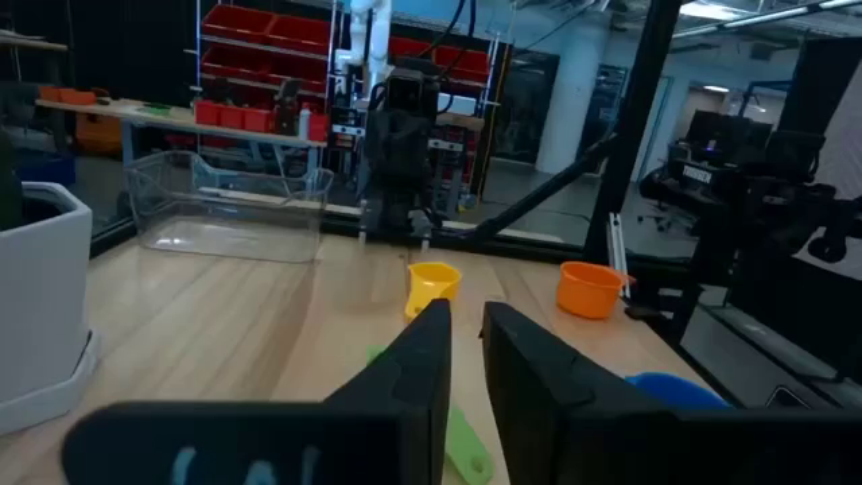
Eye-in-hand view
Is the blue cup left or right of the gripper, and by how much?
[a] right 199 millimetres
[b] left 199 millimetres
[a]
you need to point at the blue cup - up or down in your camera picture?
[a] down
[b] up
[a]
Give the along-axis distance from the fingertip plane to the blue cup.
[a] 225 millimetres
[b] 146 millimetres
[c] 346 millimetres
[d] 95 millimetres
[a]
